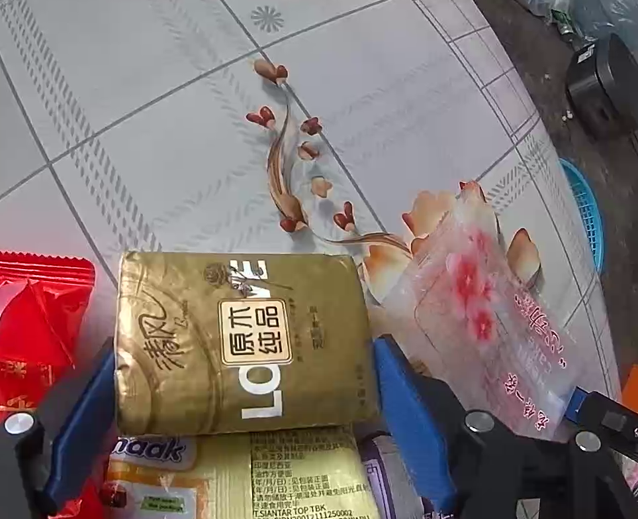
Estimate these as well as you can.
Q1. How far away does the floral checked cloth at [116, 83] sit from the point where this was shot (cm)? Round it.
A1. ~13 cm

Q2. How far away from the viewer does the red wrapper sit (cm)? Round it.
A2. ~9 cm

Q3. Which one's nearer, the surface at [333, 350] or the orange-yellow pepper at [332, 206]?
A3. There isn't an orange-yellow pepper in this view.

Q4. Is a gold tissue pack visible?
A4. yes

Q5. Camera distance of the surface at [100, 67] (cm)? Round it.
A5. ~13 cm

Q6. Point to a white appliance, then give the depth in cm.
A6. I can't tell, because I don't see any white appliance.

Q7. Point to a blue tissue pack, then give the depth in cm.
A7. This image doesn't seem to have a blue tissue pack in it.

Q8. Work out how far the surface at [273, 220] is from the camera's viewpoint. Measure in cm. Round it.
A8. ~15 cm

